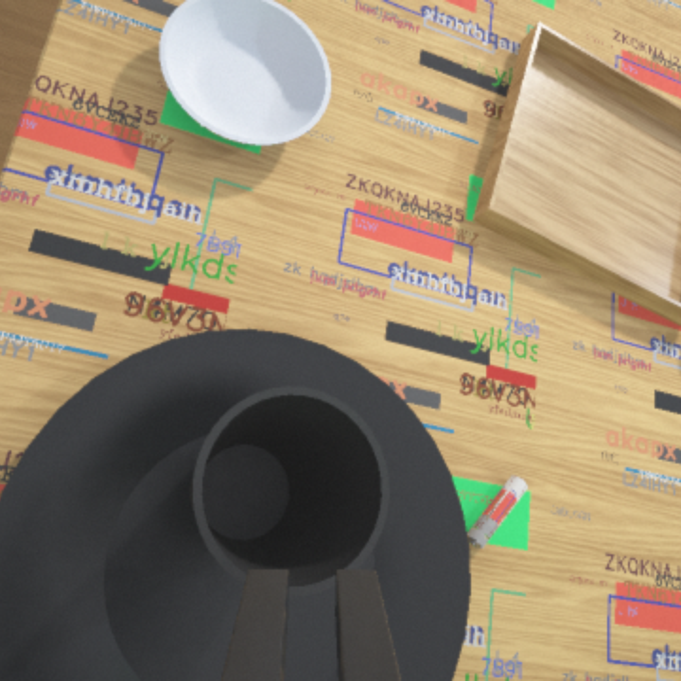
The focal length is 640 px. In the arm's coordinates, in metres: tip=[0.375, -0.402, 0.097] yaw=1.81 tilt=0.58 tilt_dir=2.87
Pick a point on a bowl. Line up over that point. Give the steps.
Bowl: at (244, 69)
Going straight down, the gripper lands at: (244, 564)
Gap right in the picture ~ 0.004 m
Gap up in the picture ~ 0.257 m
Picture right, in the arm's axes = (cos(yaw), sin(yaw)) = (cos(1.81), sin(1.81)) = (-0.237, 0.972)
Picture up, in the arm's axes = (-sin(yaw), cos(yaw)) = (-0.972, -0.237)
Move = gap right * picture right + gap up * picture up = 0.004 * (-0.237, 0.972) + 0.257 * (-0.972, -0.237) = (-0.251, -0.057) m
New position = tip + move = (0.375, -0.402) + (-0.251, -0.057) = (0.124, -0.459) m
Distance to move = sqrt((-0.251)**2 + (-0.057)**2) = 0.257 m
Lined up already (within 0.02 m)? 0.257 >= 0.02, so no
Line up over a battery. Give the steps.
Battery: at (496, 511)
Going straight down, the gripper lands at: (244, 564)
Gap right in the picture ~ 0.147 m
Gap up in the picture ~ 0.019 m
Picture right, in the arm's axes = (cos(yaw), sin(yaw)) = (cos(1.81), sin(1.81)) = (-0.237, 0.972)
Picture up, in the arm's axes = (-sin(yaw), cos(yaw)) = (-0.972, -0.237)
Move = gap right * picture right + gap up * picture up = 0.147 * (-0.237, 0.972) + 0.019 * (-0.972, -0.237) = (-0.053, 0.138) m
New position = tip + move = (0.375, -0.402) + (-0.053, 0.138) = (0.322, -0.264) m
Distance to move = sqrt((-0.053)**2 + 0.138**2) = 0.148 m
Lined up already (within 0.02 m)? 0.148 >= 0.02, so no
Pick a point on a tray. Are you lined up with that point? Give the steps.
Tray: at (606, 178)
Going straight down, the gripper lands at: (244, 564)
Gap right in the picture ~ 0.251 m
Gap up in the picture ~ 0.235 m
Picture right, in the arm's axes = (cos(yaw), sin(yaw)) = (cos(1.81), sin(1.81)) = (-0.237, 0.972)
Picture up, in the arm's axes = (-sin(yaw), cos(yaw)) = (-0.972, -0.237)
Move = gap right * picture right + gap up * picture up = 0.251 * (-0.237, 0.972) + 0.235 * (-0.972, -0.237) = (-0.288, 0.188) m
New position = tip + move = (0.375, -0.402) + (-0.288, 0.188) = (0.087, -0.214) m
Distance to move = sqrt((-0.288)**2 + 0.188**2) = 0.344 m
Lined up (within 0.02 m)? 0.344 >= 0.02, so no
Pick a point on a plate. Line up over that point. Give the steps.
Plate: at (139, 557)
Going straight down, the gripper lands at: (244, 564)
Gap right in the picture ~ -0.032 m
Gap up in the picture ~ -0.002 m
Picture right, in the arm's axes = (cos(yaw), sin(yaw)) = (cos(1.81), sin(1.81)) = (-0.237, 0.972)
Picture up, in the arm's axes = (-sin(yaw), cos(yaw)) = (-0.972, -0.237)
Move = gap right * picture right + gap up * picture up = -0.032 * (-0.237, 0.972) + (-0.002) * (-0.972, -0.237) = (0.010, -0.031) m
New position = tip + move = (0.375, -0.402) + (0.010, -0.031) = (0.385, -0.433) m
Distance to move = sqrt(0.010**2 + (-0.031)**2) = 0.033 m
Lined up already (within 0.02 m)? 0.033 >= 0.02, so no
